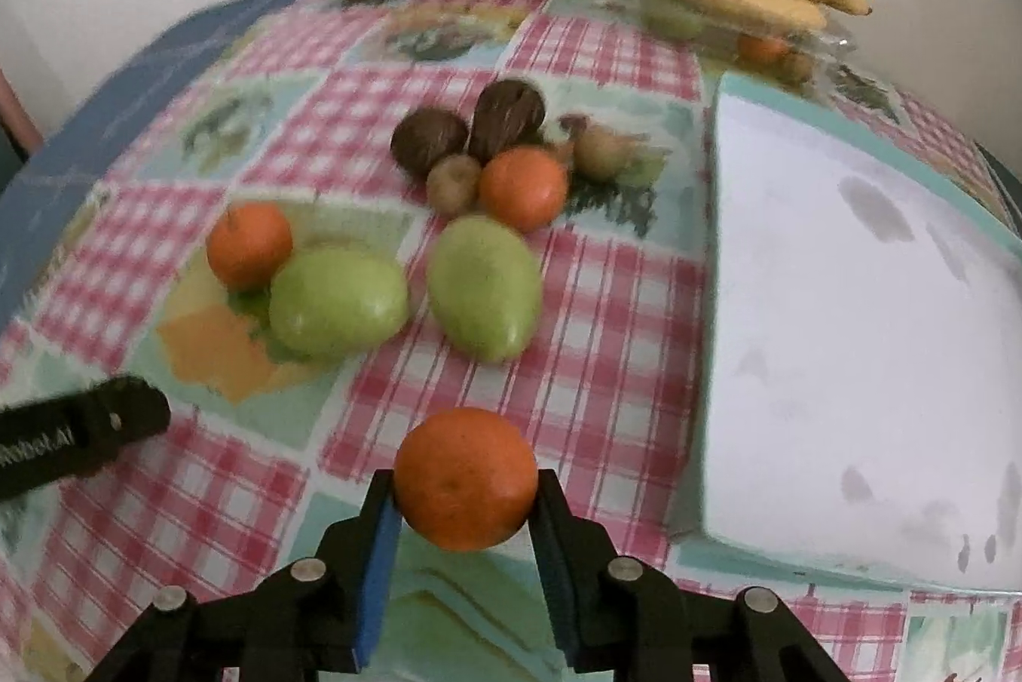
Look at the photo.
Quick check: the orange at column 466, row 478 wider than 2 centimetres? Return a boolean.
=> True
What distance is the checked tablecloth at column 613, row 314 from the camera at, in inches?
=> The depth is 6.5 inches.
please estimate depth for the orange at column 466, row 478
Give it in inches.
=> Depth: 3.8 inches.
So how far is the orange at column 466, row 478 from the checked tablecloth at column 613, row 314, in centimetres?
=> ~9.9 centimetres
